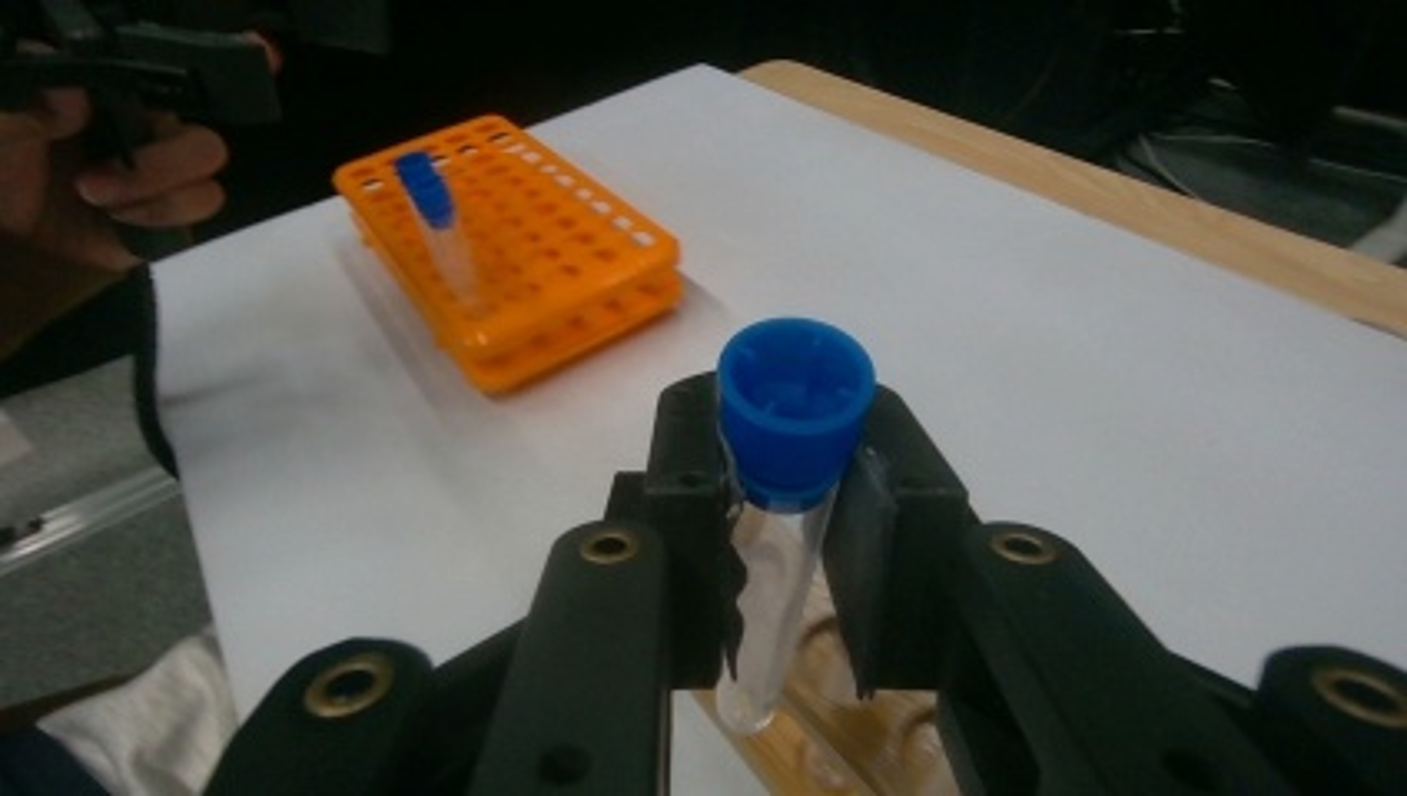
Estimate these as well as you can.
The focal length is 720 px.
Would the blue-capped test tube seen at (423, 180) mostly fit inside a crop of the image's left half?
Yes
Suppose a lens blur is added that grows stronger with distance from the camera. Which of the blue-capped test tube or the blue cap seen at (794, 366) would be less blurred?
The blue cap
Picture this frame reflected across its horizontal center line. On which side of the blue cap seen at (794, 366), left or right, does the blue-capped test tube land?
Left
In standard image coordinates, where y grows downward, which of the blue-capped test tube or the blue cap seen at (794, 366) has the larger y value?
The blue cap
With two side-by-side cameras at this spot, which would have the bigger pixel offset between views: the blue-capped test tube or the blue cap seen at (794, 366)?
The blue cap
